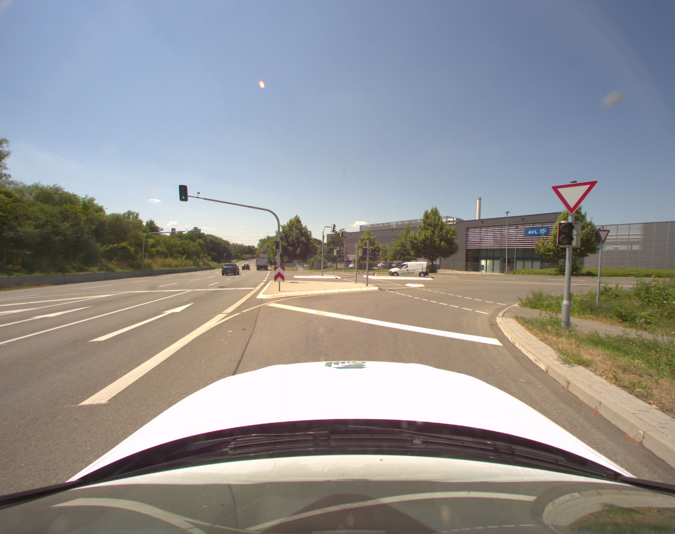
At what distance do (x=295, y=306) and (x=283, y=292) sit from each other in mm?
3371

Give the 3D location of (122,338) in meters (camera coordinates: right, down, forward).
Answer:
(-4.61, 1.51, 5.30)

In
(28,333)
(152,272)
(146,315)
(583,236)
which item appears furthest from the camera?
(152,272)

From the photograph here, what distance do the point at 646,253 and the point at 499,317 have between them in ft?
171

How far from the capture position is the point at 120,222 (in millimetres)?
33668

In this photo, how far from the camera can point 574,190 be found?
20.1ft

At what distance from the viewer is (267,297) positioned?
36.6ft

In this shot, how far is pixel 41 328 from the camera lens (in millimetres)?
6119

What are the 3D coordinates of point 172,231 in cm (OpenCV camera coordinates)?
(-2435, -488, 3628)

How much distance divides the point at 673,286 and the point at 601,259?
4469 centimetres

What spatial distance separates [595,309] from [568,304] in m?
0.96

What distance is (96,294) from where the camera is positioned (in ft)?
43.6

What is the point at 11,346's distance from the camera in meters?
4.79

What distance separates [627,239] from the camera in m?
40.0

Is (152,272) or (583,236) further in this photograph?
(152,272)

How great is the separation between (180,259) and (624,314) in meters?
63.6

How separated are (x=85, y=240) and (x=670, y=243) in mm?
76728

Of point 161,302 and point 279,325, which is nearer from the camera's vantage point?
point 279,325

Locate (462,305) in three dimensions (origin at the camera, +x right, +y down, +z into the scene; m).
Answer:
(5.16, 1.68, 10.82)

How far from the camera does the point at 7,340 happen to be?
5259mm

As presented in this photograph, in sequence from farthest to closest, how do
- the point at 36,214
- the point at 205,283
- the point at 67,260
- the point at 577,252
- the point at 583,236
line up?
the point at 577,252 → the point at 583,236 → the point at 67,260 → the point at 36,214 → the point at 205,283

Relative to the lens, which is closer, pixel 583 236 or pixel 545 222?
pixel 583 236

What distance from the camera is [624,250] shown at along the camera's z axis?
40.3 meters
